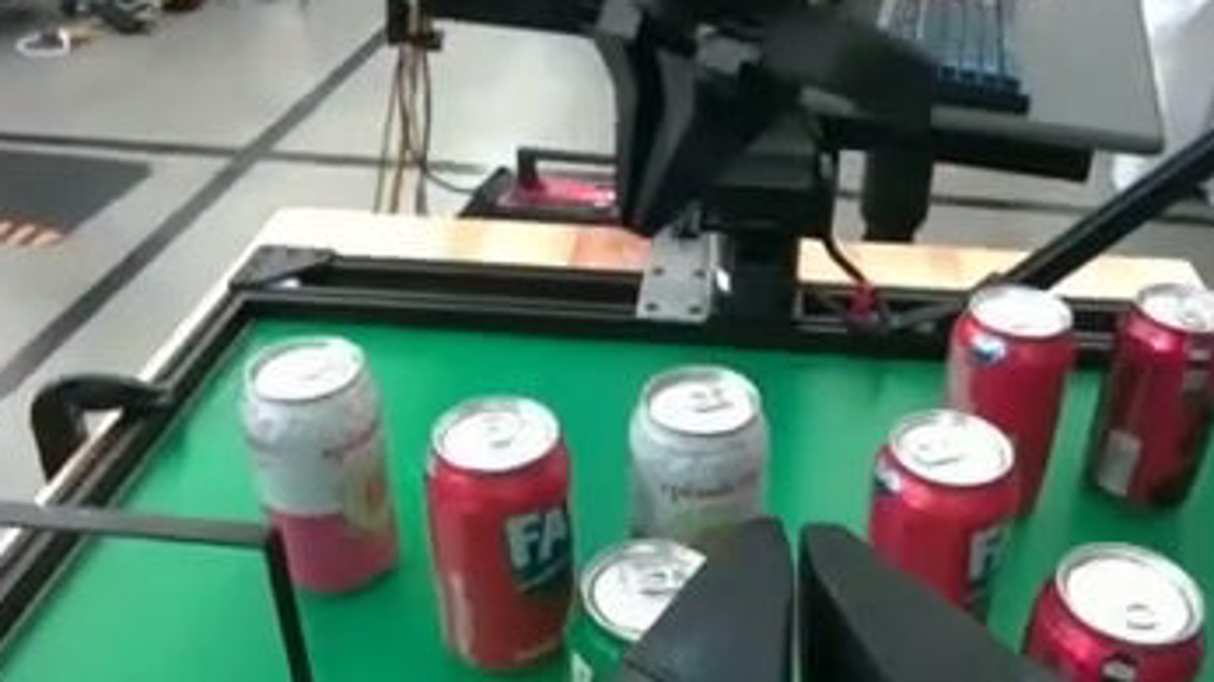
Now find how far the red can at (505, 557) is from the silver can at (697, 417). In millimeters, please. No need to be exact. Number only.
106
If you measured the red can at (505, 557) with a tape, what would you get along its longest side? In millimeters, please. No need to be exact. Number only.
126
Before I do anything, I need to know how wide the red can at (505, 557) is. In millimeters, please. No need to be exact. Number only.
62
